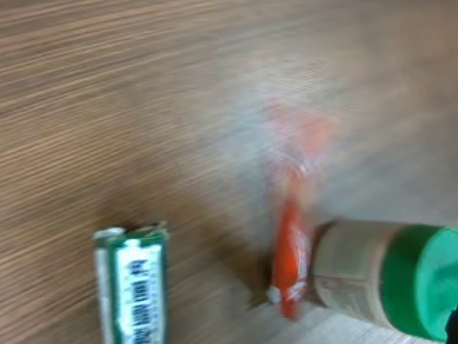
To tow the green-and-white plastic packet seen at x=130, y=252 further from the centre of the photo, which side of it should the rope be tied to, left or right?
left

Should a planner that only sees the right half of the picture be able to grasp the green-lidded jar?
yes

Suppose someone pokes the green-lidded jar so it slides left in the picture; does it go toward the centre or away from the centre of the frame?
toward the centre

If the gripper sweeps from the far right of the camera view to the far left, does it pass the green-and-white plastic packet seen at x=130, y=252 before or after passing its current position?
after

